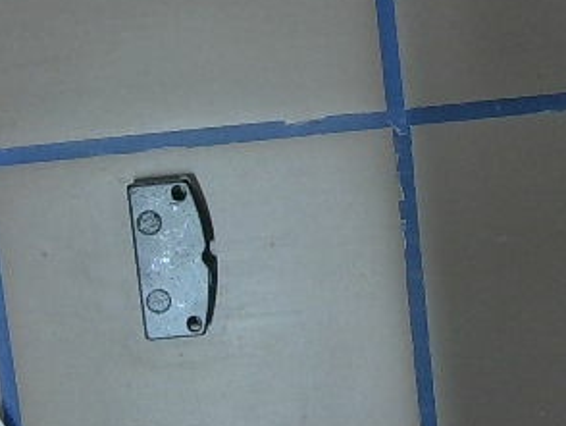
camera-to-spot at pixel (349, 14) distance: 479 mm
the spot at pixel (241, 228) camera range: 508 mm
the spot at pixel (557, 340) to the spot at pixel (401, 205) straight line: 118 mm
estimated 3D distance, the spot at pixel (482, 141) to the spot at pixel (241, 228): 143 mm
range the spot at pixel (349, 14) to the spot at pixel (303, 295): 160 mm
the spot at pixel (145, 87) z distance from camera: 497 mm
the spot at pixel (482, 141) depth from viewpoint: 487 mm
